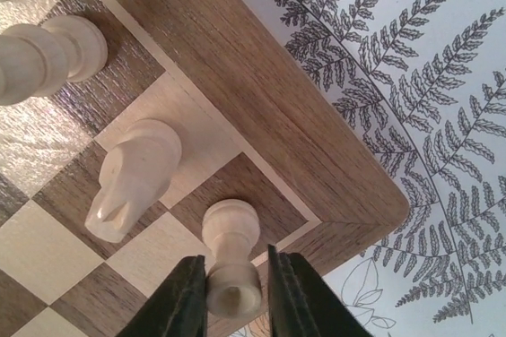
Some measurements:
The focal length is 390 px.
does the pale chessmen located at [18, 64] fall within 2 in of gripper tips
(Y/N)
N

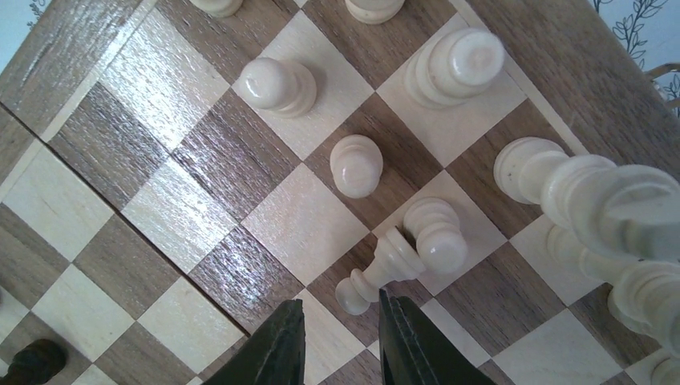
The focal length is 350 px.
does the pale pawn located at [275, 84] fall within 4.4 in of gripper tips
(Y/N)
Y

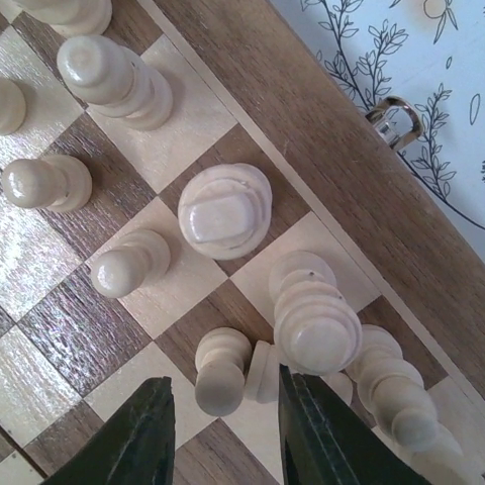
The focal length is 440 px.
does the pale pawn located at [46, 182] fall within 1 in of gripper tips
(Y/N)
N

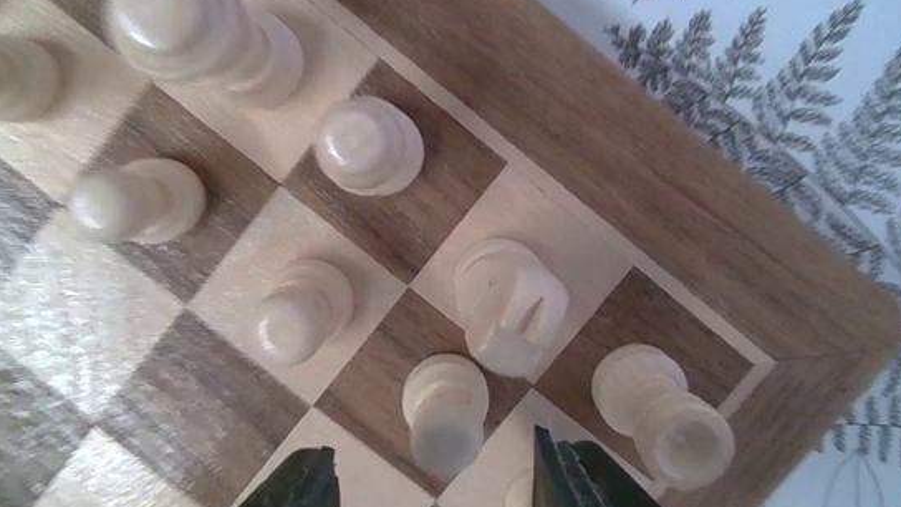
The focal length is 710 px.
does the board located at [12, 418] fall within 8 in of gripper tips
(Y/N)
Y

